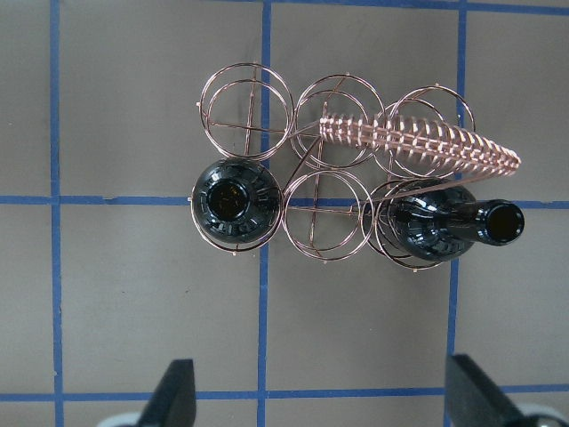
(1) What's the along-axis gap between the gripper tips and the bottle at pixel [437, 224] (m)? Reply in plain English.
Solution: Estimated 0.165 metres.
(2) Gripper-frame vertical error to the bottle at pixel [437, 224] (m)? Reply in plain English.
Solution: Approximately 0.035 metres up.
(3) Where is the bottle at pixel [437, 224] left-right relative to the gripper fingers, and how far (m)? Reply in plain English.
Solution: For the bottle at pixel [437, 224]: 0.106 metres to the right.
